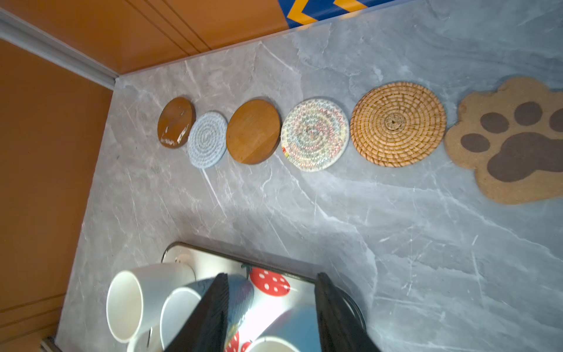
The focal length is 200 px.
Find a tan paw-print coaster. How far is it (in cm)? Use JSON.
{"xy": [505, 138], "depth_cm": 20.8}
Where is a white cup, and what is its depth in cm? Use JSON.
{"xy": [141, 287], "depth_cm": 26.2}
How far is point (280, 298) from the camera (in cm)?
28.4
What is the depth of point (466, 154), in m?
0.22
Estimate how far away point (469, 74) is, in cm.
23.6
